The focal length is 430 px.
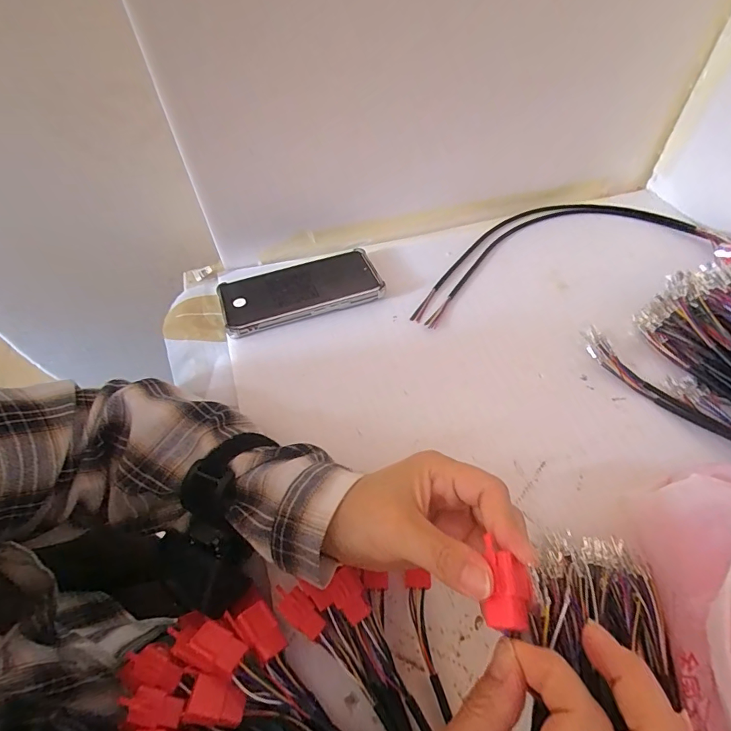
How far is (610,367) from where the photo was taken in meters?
0.388

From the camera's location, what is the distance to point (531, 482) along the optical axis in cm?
33.4

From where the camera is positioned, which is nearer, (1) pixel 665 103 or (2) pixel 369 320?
(2) pixel 369 320

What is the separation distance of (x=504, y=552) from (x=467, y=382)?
20.2 cm

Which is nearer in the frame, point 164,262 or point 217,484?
point 217,484

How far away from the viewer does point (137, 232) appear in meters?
0.569

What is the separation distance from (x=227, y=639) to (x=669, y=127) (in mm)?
671

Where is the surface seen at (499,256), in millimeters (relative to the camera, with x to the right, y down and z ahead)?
(152, -123, 488)

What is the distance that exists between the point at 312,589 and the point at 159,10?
0.330 meters

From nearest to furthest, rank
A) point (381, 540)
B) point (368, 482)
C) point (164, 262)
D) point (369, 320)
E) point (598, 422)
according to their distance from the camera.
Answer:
1. point (381, 540)
2. point (368, 482)
3. point (598, 422)
4. point (369, 320)
5. point (164, 262)

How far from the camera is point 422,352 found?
405mm

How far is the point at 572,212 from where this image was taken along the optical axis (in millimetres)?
537

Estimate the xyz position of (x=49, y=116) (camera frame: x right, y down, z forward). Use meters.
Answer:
(-0.277, -0.219, 0.378)

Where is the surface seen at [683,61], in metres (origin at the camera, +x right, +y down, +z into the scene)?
(0.328, -0.315, 0.445)

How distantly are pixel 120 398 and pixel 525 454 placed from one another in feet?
1.021

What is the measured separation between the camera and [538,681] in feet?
0.547

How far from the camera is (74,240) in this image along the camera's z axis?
54.2cm

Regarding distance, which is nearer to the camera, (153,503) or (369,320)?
(153,503)

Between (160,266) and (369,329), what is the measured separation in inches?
14.99

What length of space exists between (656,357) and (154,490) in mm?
430

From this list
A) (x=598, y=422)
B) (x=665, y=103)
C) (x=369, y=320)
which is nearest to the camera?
(x=598, y=422)

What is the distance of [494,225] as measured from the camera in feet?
1.703

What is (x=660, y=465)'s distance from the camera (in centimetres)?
33.2
